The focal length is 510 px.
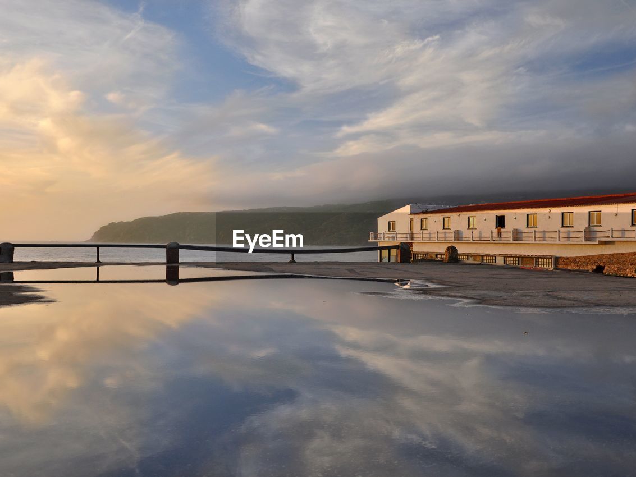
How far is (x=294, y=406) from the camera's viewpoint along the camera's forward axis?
5.79 meters

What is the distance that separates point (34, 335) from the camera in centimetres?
994

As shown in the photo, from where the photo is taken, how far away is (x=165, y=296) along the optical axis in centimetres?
1724

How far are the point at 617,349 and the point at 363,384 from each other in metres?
5.08

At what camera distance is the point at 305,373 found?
23.7 feet

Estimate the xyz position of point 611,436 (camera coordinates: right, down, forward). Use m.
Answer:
(2.85, 1.93, 4.98)

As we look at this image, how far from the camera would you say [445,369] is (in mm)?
7473

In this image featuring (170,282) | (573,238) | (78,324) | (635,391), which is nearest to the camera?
(635,391)

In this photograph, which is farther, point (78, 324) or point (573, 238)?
point (573, 238)

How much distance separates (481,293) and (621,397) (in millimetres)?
12559

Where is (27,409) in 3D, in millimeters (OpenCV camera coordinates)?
(-3194, 1883, 5694)

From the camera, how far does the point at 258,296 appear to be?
57.6ft

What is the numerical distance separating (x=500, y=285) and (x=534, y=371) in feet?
51.0

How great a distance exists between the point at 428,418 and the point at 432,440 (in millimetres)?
575

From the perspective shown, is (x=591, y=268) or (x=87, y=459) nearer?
(x=87, y=459)

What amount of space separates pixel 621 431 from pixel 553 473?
4.70 ft

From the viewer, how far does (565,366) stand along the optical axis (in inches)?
302

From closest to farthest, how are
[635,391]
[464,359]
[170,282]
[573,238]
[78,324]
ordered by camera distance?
[635,391], [464,359], [78,324], [170,282], [573,238]

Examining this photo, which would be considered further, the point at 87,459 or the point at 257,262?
the point at 257,262

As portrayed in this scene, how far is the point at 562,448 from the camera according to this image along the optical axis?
15.4 ft

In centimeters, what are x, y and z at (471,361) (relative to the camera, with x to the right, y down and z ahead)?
(239, 192, 800)

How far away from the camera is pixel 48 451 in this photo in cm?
458

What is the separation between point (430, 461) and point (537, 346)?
5536 millimetres
